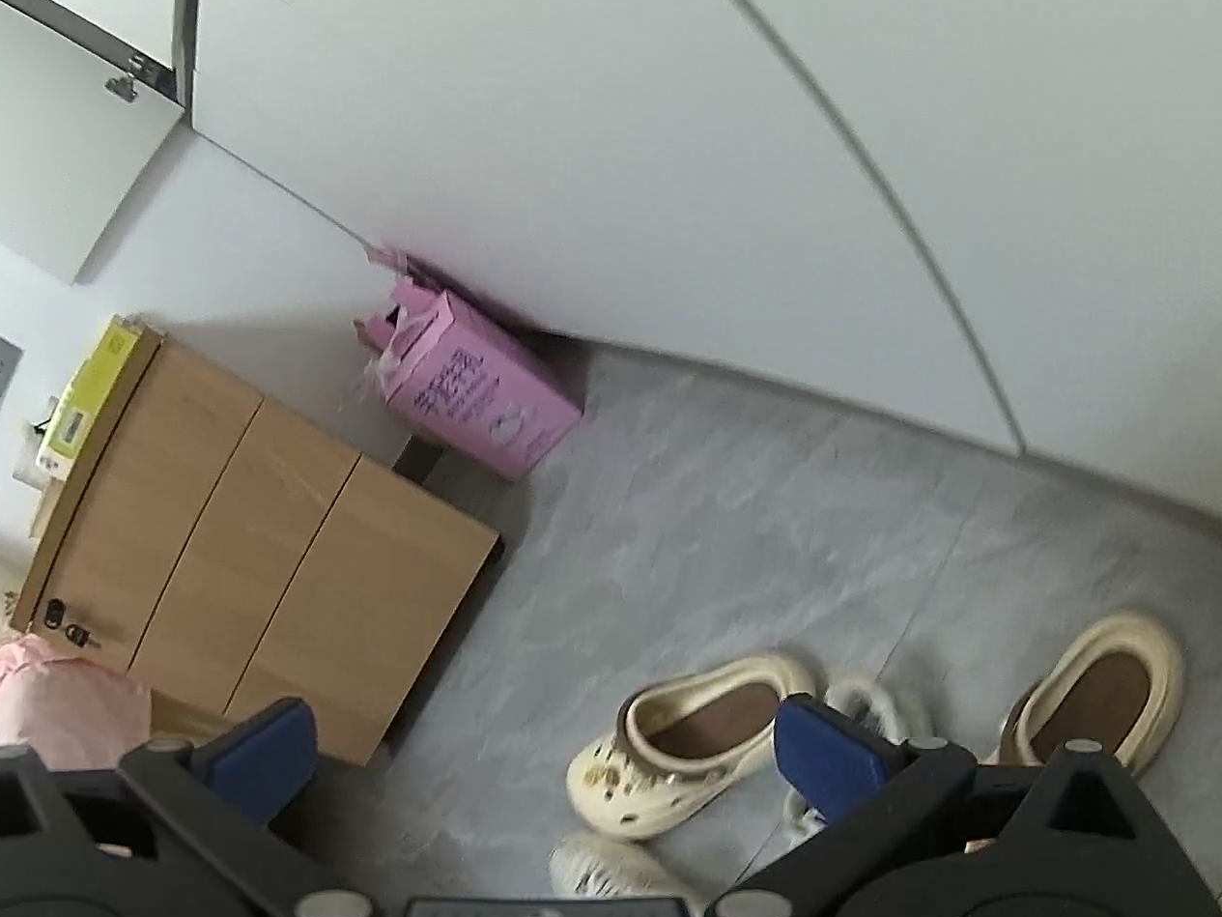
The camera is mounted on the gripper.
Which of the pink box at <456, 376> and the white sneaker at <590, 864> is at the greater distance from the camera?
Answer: pink box
